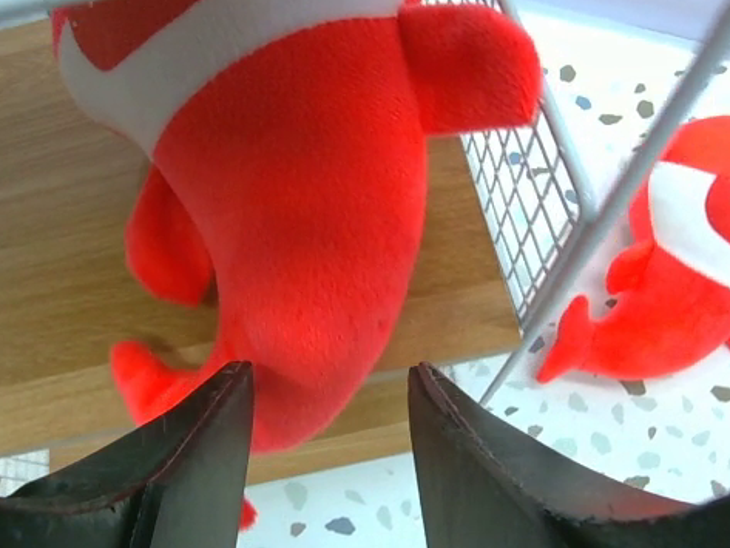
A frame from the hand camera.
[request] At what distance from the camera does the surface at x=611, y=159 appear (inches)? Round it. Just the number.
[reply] 20
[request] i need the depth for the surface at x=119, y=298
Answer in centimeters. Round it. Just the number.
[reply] 20
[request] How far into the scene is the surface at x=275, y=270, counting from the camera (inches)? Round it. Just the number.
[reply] 6
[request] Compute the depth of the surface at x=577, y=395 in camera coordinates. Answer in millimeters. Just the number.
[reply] 431
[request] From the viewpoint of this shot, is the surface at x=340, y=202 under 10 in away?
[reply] yes
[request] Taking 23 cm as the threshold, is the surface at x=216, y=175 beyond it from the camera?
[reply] no
